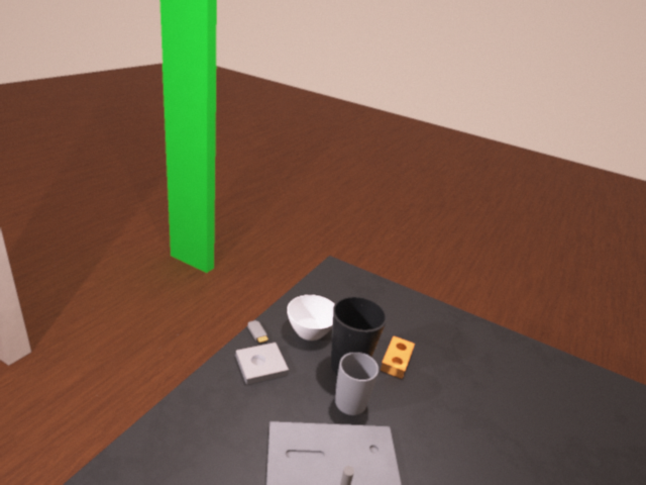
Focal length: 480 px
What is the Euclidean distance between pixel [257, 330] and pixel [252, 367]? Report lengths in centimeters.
8.5

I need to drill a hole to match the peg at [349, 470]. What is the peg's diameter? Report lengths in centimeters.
1.2

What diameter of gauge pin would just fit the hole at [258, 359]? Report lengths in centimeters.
2.2

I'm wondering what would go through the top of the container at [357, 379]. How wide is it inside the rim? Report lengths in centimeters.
5.0

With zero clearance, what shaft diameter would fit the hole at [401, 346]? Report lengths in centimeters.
1.8

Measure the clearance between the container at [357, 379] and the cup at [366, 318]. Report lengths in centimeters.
0.9

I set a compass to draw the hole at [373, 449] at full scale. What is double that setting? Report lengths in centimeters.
1.2

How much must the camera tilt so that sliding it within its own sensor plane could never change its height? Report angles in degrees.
60

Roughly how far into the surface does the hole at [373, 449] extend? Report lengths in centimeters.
0.3

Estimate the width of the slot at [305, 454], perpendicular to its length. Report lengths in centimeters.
1.2

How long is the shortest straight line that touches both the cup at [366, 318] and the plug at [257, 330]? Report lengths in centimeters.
10.6

